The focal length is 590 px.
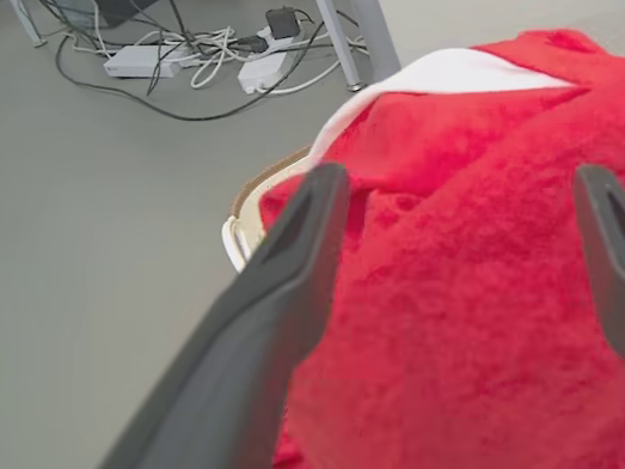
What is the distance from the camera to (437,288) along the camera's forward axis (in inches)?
5.39

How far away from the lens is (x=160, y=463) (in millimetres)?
67

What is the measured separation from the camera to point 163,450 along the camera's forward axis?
6.8cm

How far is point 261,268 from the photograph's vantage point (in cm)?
8.6

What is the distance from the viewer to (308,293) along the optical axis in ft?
0.283

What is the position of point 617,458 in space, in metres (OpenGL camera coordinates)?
(0.064, -0.049, -0.121)

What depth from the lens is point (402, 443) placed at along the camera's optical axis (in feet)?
0.472

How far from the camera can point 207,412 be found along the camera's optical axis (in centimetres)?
7.1

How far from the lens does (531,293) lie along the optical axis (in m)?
0.129

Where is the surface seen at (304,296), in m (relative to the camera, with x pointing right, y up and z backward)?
(-0.001, -0.008, -0.085)

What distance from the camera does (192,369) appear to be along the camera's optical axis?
0.248ft
